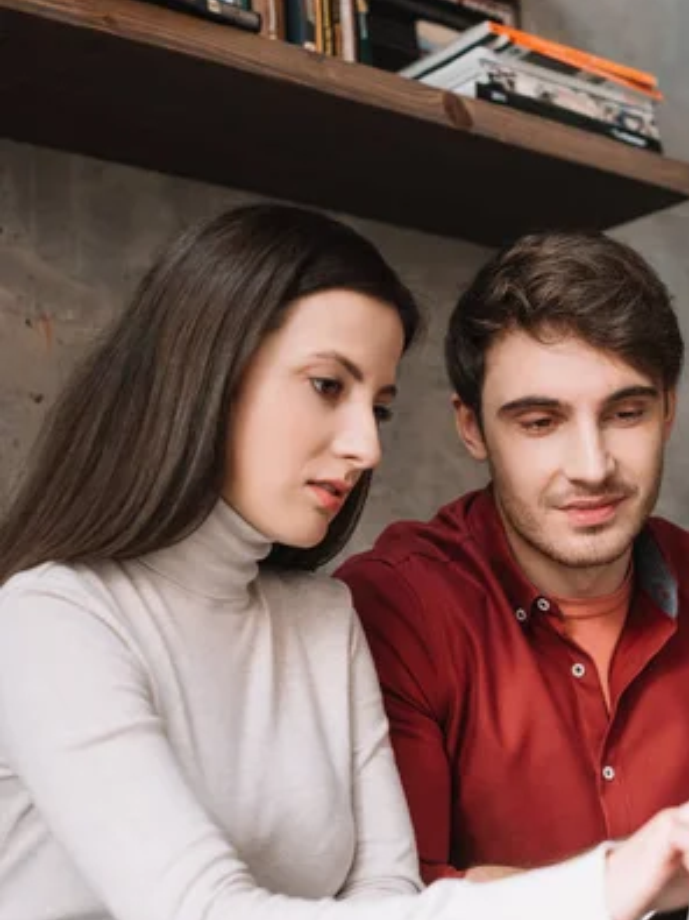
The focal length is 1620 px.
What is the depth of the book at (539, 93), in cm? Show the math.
Edge pixels: (424, 74), (661, 142)
Physical span ≈ 36.4 cm
Apparent span = sqrt((661 - 424)^2 + (142 - 74)^2) = 247 px
Depth = focal length * physical span / apparent span = 1620 * 36.4 / 247 = 238.7 cm
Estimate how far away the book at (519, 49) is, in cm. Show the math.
Edge pixels: (401, 72), (658, 87)
Physical span ≈ 36.7 cm
Apparent span = sqrt((658 - 401)^2 + (87 - 72)^2) = 257 px
Depth = focal length * physical span / apparent span = 1620 * 36.7 / 257 = 231.3 cm
